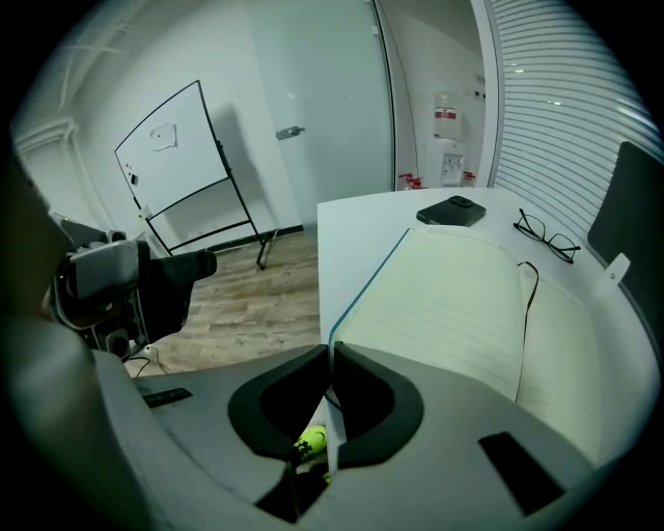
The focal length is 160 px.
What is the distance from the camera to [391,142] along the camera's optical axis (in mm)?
1024

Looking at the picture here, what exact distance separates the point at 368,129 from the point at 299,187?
725 mm

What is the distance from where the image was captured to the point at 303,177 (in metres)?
1.19

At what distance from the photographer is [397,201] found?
290 mm

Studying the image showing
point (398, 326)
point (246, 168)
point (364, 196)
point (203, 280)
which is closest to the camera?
point (398, 326)

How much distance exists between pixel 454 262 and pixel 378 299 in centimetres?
9.6

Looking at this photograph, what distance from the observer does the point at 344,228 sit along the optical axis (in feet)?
0.80

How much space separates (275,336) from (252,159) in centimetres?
152.0

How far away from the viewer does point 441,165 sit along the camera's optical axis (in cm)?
113.2

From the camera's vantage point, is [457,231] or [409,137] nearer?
[457,231]

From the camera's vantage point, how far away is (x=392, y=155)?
108.6 centimetres

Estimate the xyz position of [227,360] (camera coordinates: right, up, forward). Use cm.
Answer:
(-68.4, -63.6, 82.1)

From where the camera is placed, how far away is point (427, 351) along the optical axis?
0.11 meters

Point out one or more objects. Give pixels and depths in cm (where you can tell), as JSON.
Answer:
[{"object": "stand", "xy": [171, 156]}, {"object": "blue-edged cover", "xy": [369, 282], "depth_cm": 15.5}]

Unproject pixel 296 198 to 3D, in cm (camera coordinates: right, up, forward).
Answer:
(-31.7, 57.3, 130.5)

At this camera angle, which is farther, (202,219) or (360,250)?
(202,219)

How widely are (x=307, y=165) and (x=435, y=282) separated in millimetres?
1307

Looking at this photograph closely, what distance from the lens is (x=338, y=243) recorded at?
0.706 feet
